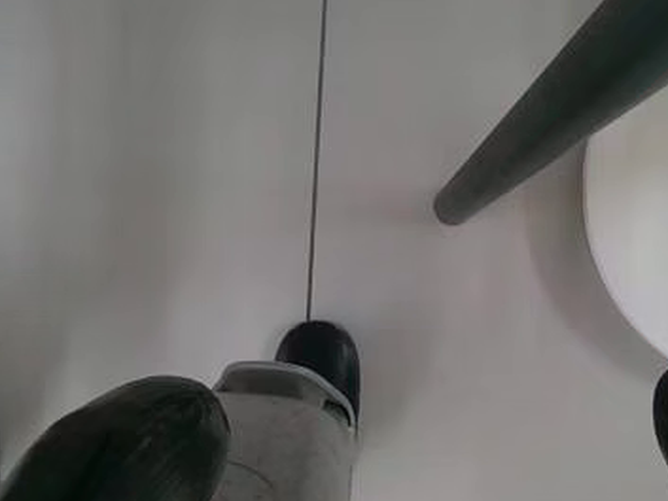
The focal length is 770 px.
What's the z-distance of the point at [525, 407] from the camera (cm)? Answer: Around 60.0 cm.
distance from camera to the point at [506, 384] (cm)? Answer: 60.2 cm.
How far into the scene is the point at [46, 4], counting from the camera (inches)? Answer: About 24.1 in.
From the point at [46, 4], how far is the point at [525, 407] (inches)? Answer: ~19.1 in
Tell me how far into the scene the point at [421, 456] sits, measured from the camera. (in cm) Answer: It's about 60.1 cm away.
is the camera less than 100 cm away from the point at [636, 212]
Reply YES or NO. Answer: YES
